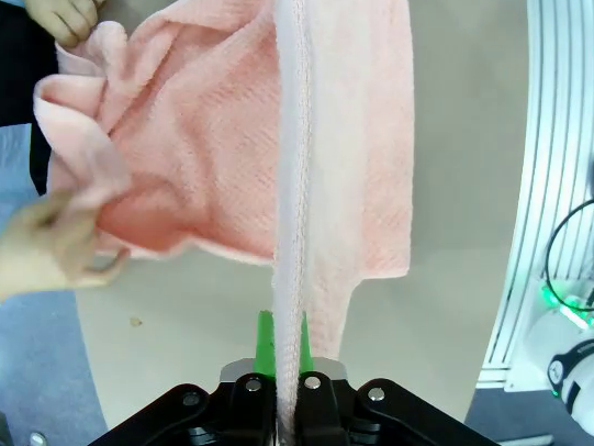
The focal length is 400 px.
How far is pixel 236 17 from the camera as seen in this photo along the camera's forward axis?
1.242 ft

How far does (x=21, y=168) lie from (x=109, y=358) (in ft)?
1.029

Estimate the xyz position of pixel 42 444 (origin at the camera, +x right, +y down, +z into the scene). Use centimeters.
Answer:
(-158.3, 138.5, 184.1)

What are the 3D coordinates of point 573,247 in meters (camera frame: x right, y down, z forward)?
(0.498, 0.043, 0.593)

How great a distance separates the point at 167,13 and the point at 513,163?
1.419 feet

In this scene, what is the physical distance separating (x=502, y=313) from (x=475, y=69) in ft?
1.453

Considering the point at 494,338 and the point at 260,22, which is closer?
the point at 260,22

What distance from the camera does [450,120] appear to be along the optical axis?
1.388ft

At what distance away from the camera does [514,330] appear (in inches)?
25.34

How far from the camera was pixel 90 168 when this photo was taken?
1.222 ft

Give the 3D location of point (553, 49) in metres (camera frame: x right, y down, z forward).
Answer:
(0.423, -0.283, 0.513)

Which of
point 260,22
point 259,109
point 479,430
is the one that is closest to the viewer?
point 260,22

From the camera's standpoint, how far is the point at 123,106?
15.98 inches

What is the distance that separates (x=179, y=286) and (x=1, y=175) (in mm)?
271

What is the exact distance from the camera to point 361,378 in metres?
0.517

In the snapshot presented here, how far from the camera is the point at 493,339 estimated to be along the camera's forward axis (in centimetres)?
65.5

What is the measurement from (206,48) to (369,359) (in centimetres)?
43.6

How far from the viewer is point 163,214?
1.439ft

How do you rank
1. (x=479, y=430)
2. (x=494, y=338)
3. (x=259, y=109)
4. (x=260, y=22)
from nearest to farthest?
(x=260, y=22), (x=259, y=109), (x=494, y=338), (x=479, y=430)

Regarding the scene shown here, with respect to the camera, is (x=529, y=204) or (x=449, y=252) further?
(x=529, y=204)

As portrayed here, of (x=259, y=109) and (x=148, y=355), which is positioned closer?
(x=259, y=109)

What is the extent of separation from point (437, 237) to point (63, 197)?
423 mm

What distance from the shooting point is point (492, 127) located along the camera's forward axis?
420 millimetres
